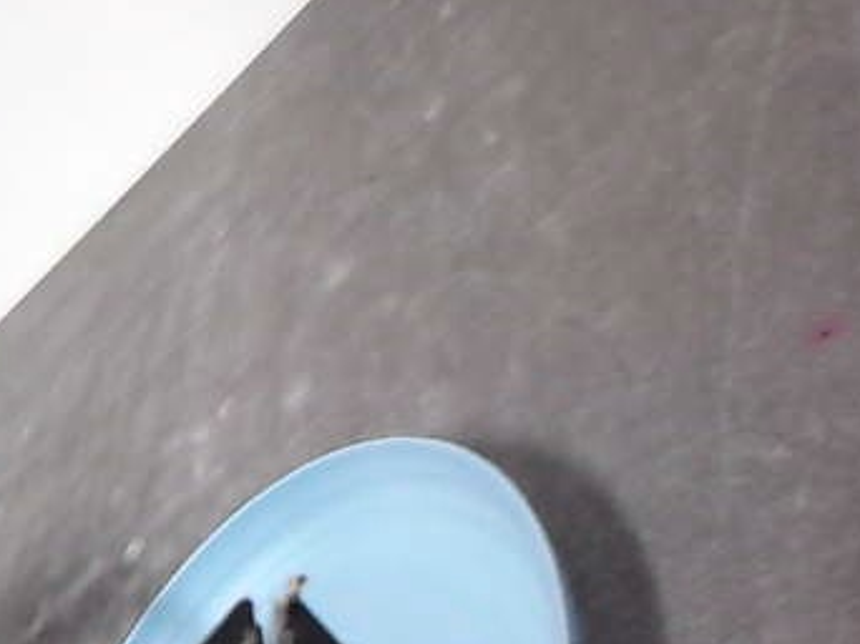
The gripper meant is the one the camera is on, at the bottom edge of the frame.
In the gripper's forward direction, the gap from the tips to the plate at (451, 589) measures 150 millimetres.
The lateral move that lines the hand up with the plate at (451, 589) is 49 millimetres right.
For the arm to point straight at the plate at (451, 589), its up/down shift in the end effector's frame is 82 millimetres down.
